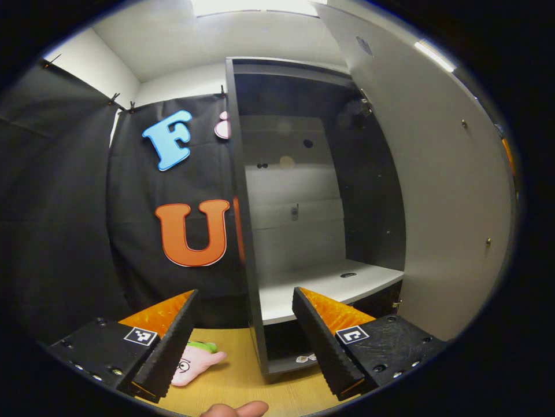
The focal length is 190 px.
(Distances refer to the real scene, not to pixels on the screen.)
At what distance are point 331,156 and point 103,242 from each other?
1006 millimetres

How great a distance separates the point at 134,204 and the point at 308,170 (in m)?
0.720

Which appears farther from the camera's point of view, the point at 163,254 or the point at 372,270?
the point at 163,254

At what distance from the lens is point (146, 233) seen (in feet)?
2.036

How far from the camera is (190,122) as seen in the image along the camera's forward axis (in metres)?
0.741

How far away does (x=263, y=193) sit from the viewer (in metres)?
0.535

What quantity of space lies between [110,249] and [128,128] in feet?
2.356

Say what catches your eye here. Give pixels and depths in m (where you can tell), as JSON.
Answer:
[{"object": "wooden worktop", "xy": [240, 376]}, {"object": "pale shelf", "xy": [321, 289], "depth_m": 0.362}, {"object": "cabinet door", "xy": [437, 196]}, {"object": "pink plush toy", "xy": [196, 359]}]

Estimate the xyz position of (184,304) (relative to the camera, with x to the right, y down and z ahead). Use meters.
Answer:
(-0.063, 0.078, 0.102)

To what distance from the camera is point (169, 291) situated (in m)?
0.607

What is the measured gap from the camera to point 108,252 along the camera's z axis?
21.12 inches

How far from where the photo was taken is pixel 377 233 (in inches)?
17.53

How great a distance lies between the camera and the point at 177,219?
658mm

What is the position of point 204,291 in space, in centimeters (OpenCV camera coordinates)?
(-28.2, 37.9, 63.3)

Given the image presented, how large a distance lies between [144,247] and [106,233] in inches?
8.22

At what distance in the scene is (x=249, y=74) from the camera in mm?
315

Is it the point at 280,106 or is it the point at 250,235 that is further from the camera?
the point at 280,106

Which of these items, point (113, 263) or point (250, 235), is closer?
point (250, 235)
